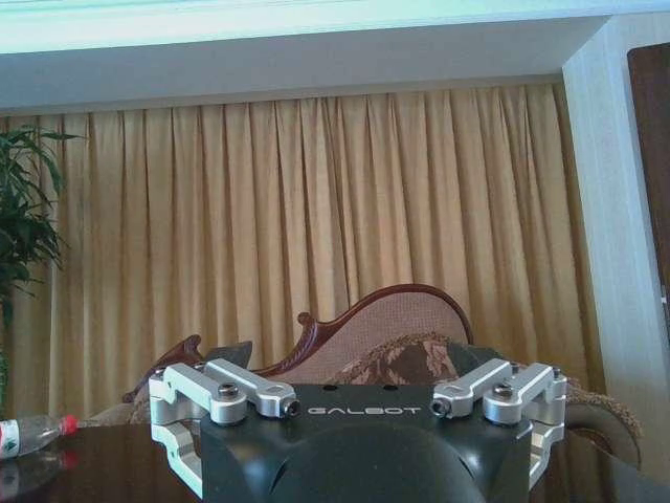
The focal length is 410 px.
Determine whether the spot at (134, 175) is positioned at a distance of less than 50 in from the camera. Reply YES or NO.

NO

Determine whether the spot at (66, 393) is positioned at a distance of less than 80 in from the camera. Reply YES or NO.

NO

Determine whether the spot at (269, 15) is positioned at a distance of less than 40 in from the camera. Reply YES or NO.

NO

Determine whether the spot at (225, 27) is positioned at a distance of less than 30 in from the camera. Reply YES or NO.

NO

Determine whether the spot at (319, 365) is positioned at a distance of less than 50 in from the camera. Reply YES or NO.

NO

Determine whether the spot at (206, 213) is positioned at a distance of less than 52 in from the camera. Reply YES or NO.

NO

